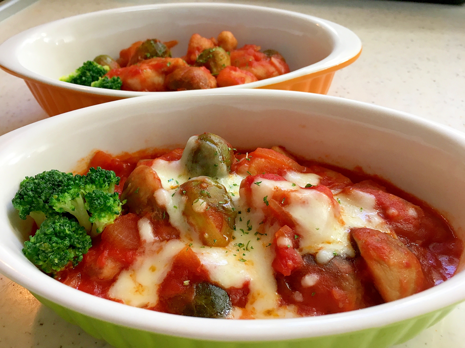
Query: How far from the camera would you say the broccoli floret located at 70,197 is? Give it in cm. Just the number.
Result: 23
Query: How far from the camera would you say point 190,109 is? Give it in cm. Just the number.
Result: 28
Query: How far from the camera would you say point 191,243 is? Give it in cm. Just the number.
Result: 23
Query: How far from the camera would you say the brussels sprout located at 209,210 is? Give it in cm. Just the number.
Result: 23
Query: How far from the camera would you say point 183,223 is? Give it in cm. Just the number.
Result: 23
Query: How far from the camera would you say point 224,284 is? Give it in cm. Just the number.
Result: 22
